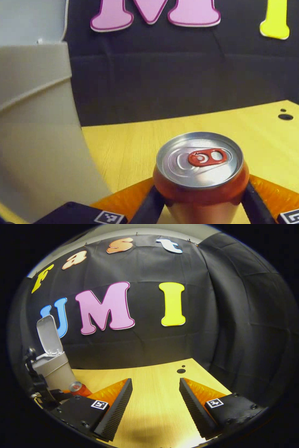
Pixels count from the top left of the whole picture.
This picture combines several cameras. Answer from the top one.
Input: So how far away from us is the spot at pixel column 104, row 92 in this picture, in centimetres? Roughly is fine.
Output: 52 centimetres.
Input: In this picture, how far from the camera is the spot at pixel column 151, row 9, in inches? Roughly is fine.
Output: 15 inches.
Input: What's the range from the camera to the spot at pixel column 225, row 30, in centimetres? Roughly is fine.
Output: 41 centimetres.
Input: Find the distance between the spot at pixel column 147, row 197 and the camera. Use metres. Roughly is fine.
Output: 0.11 metres.
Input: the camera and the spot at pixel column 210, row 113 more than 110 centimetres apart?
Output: Nope.
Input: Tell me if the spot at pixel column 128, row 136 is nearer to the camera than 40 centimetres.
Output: Nope.
